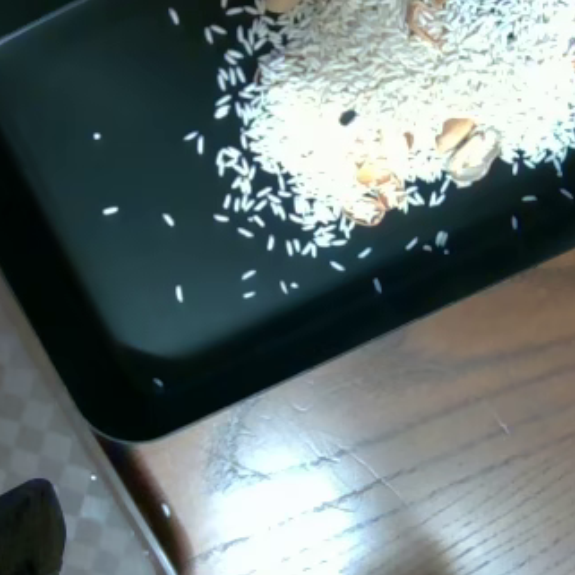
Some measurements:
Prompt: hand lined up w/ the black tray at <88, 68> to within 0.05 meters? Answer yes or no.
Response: no

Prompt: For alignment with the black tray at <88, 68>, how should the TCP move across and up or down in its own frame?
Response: 0.11 meters left, 0.06 meters up

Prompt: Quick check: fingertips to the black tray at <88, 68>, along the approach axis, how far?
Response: 0.20 meters

